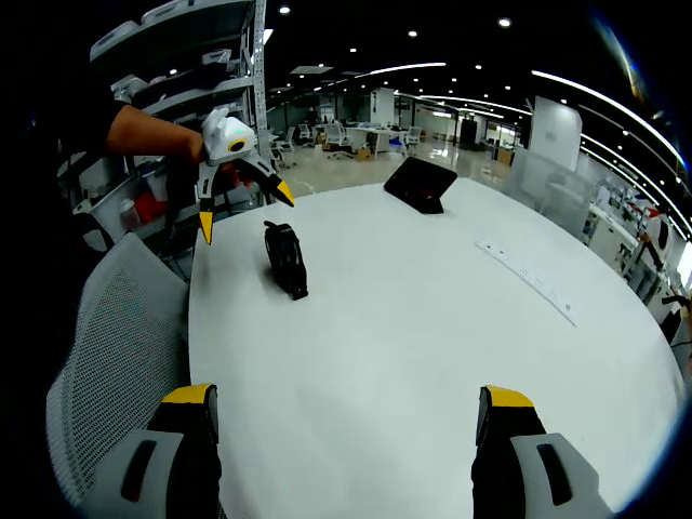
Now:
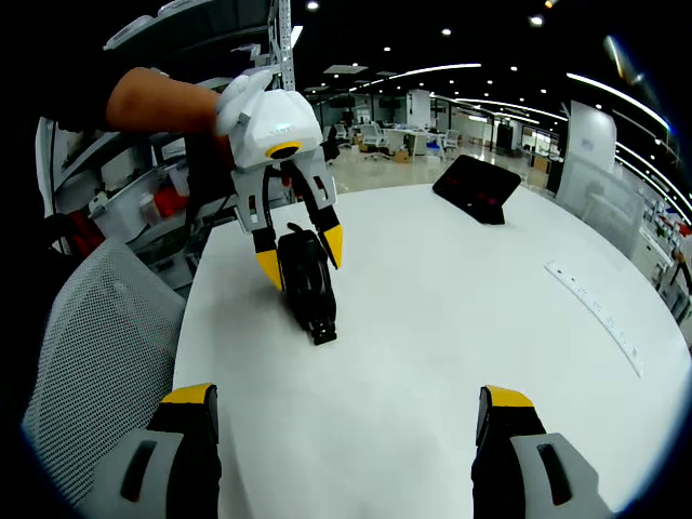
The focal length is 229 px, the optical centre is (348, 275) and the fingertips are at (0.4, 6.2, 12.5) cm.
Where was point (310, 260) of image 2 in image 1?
[289, 241]
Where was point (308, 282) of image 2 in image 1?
[288, 257]
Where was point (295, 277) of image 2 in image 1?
[279, 257]
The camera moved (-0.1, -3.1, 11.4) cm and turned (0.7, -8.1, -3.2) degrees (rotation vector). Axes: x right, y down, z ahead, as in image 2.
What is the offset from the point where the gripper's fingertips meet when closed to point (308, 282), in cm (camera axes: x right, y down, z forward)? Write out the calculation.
Match in image 1: (288, 257)
Lens distortion: small
Corrected for the turn = (288, 257) rotated by (-0.7, 8.1, 3.2) degrees = (323, 258)
Disparity in y = 258 - 282 = -24 px
Pixels from centre = 258 - 275 = -17 px
Depth = (focal length * move down - pixels from centre * move ahead) / disparity = (229 * (-3.1) - (-17) * 11.4) / (-24) = (-709.9 - (-193.8)) / (-24) = -516.1 / (-24) = 21.5 cm
Right of the camera = (x - centre x) * depth / focal length = (308 - 348) * 21.5 / 229 = -3.8 cm
Down from the camera = (y - centre y) * depth / focal length = (282 - 275) * 21.5 / 229 = 0.7 cm
Offset = (right, down, depth) - fingertips = (-3.8, 0.7, 21.5) - (0.4, 6.2, 12.5) = (-4.2, -5.5, 9.0) cm
Between the fingers? no
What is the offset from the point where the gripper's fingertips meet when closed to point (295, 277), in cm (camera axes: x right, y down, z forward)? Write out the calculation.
Match in image 1: (279, 257)
Lens distortion: too large to triangulate
Depth ≈ 21.4 cm
Right of the camera = (x - centre x) * depth / focal length = (295 - 348) * 21.4 / 229 = -5.0 cm
Down from the camera = (y - centre y) * depth / focal length = (277 - 275) * 21.4 / 229 = 0.2 cm
Offset = (right, down, depth) - fingertips = (-5.0, 0.2, 21.4) - (0.4, 6.2, 12.5) = (-5.4, -6.0, 8.9) cm
Between the fingers? no
